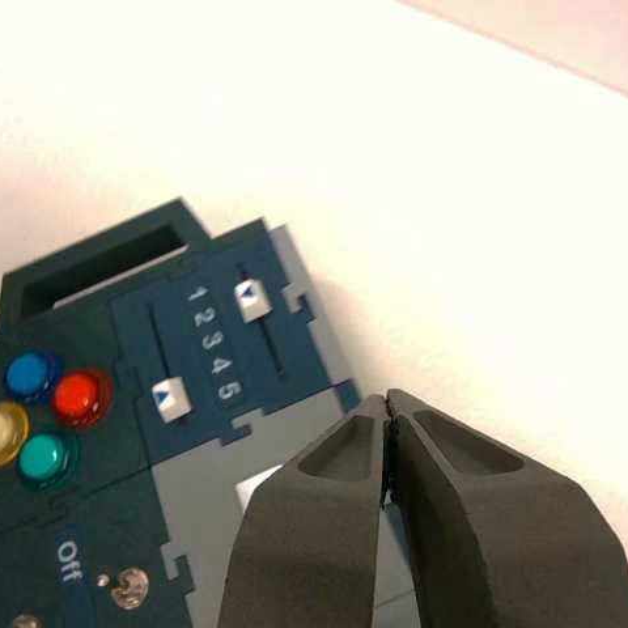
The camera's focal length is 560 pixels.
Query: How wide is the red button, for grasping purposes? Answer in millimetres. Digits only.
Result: 27
